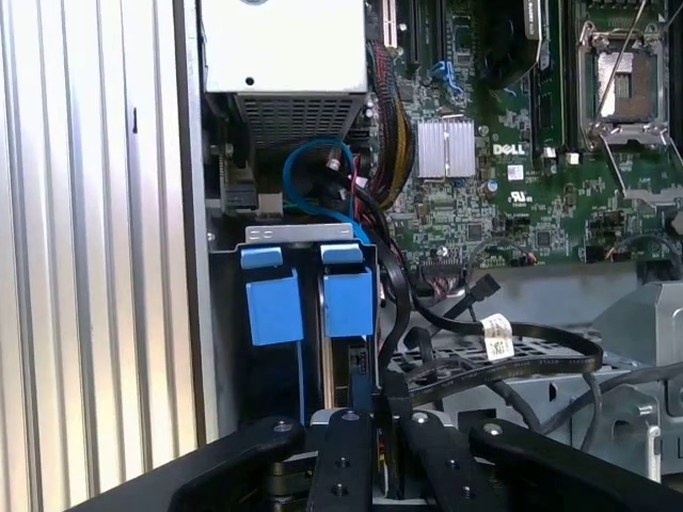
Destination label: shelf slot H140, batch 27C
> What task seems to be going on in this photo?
A gripper seems to be working inside an open computer, perhaps to take it apart or service it.
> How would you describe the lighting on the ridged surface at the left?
It is brightly lit, with strong shiny highlights along its ridges.
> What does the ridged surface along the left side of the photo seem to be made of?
Shiny, silvery metal
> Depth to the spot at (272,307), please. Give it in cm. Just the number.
17.2
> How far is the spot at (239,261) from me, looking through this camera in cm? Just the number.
17.2
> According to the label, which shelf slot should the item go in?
The item should go in shelf slot H140.
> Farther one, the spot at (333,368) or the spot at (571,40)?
spot at (571,40)
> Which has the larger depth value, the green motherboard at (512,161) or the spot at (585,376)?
green motherboard at (512,161)
